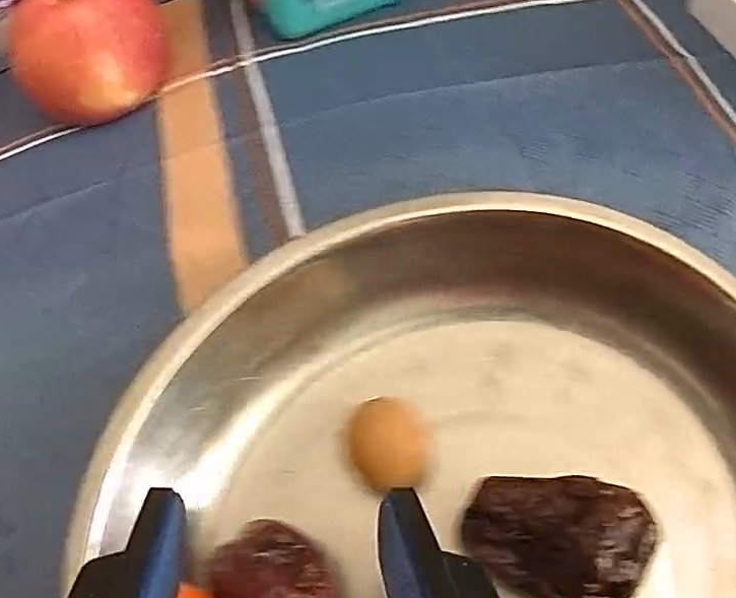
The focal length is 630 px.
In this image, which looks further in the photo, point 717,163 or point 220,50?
point 220,50

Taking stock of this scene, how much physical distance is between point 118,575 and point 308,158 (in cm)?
18.5

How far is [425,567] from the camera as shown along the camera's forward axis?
88mm

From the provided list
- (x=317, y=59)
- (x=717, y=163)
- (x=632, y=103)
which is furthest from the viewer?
(x=317, y=59)

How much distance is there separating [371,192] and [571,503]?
0.130 metres

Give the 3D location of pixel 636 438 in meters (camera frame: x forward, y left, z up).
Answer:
(0.182, -0.086, -0.042)

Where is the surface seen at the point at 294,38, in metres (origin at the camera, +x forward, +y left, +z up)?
(0.286, 0.032, 0.129)

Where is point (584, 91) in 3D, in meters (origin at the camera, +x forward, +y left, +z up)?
(0.247, -0.095, 0.089)

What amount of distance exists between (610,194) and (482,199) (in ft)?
0.197

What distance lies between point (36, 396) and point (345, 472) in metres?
0.121

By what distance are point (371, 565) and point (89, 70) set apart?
0.751 feet

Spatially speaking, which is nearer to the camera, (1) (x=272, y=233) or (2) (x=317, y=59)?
(1) (x=272, y=233)

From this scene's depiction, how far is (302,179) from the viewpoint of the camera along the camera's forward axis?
0.766 ft

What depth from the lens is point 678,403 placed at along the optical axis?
182mm

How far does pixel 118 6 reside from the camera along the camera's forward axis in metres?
0.240

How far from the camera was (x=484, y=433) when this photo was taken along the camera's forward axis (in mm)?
191

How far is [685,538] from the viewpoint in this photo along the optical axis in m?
0.165

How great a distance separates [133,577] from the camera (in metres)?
0.081

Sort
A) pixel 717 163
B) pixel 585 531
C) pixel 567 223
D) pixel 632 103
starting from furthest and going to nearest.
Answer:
pixel 632 103, pixel 717 163, pixel 567 223, pixel 585 531

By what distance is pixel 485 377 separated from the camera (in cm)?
19.7

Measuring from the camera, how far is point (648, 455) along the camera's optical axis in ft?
0.587

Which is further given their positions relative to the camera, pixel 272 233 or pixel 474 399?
pixel 272 233

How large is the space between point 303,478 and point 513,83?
181 millimetres
